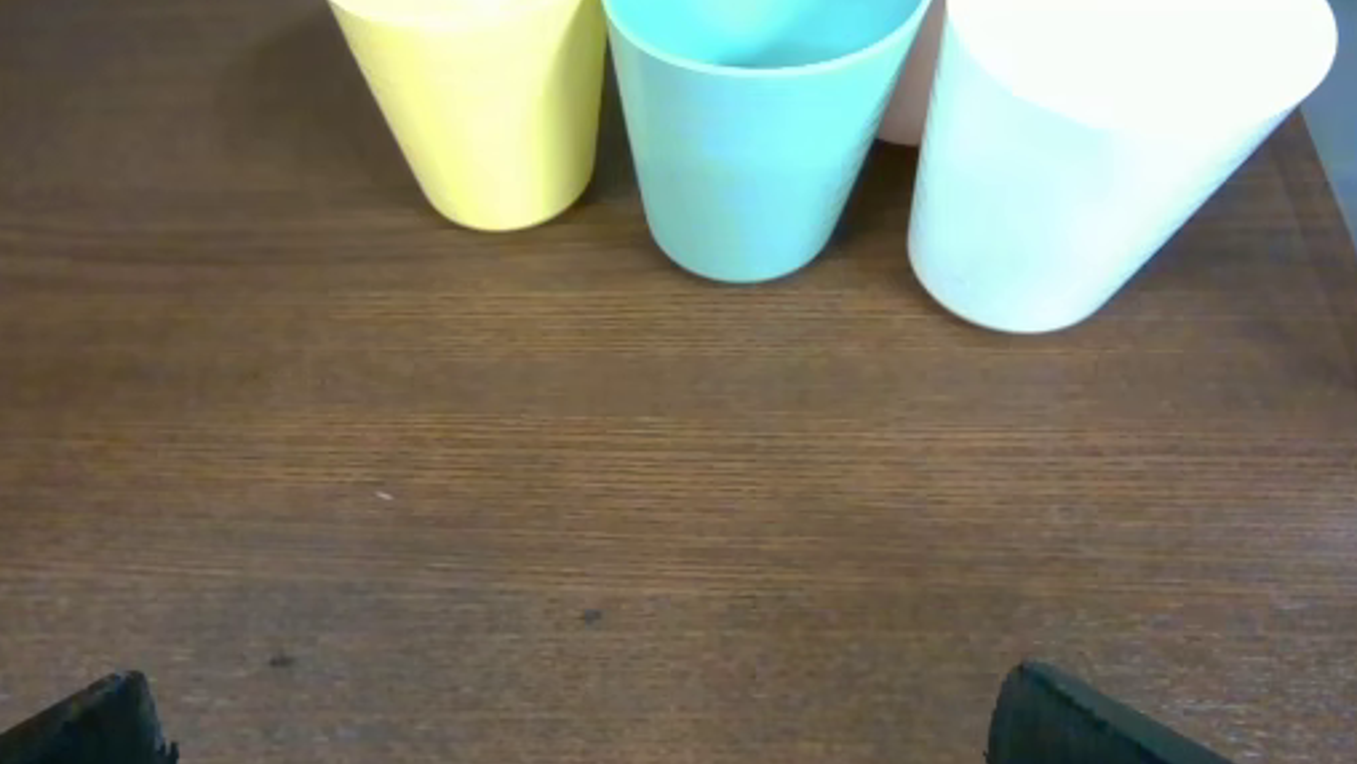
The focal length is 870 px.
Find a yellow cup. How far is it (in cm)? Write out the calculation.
Position in the image: (492, 100)
Edge pixels: (364, 77), (602, 77)
Span in pixels = 602 − 364 = 238 px
Physical span ≈ 6.4 cm
Distance = focal length × physical span / span in pixels = 870 × 6.4 / 238 = 23.4 cm
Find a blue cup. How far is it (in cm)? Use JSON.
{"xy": [765, 14], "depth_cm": 24.6}
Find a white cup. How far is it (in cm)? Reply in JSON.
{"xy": [1139, 41], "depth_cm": 19.4}
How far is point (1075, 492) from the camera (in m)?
0.219
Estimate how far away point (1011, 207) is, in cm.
20.1
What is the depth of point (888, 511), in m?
0.220
